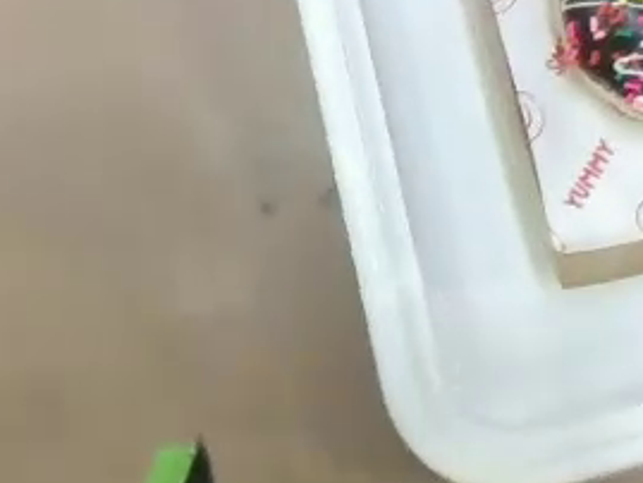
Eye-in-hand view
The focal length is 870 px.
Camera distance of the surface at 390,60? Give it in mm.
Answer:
around 269 mm
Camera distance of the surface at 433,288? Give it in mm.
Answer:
around 274 mm
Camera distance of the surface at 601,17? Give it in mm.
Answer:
around 240 mm
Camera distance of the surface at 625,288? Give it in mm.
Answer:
around 274 mm
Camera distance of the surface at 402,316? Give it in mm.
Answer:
around 252 mm
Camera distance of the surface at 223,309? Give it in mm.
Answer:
around 280 mm
